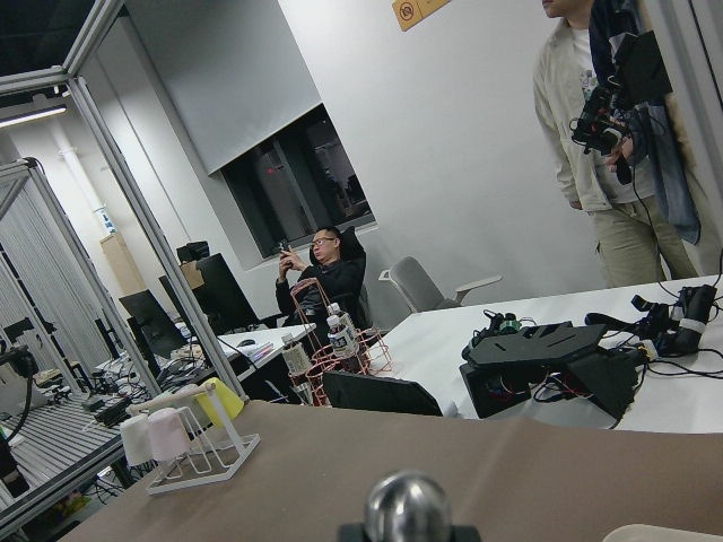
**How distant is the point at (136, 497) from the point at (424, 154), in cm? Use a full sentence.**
The point at (136, 497) lies at a distance from the point at (424, 154) of about 236.5 cm.

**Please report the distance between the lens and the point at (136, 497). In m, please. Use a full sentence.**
The depth of the point at (136, 497) is 1.115 m.

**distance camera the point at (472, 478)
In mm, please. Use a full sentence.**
The range from the camera to the point at (472, 478) is 704 mm.

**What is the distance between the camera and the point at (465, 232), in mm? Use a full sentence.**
The estimated depth of the point at (465, 232) from the camera is 3040 mm.

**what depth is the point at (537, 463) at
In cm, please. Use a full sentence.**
The point at (537, 463) is at a depth of 67.7 cm.

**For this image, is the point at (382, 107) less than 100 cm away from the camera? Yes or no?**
no

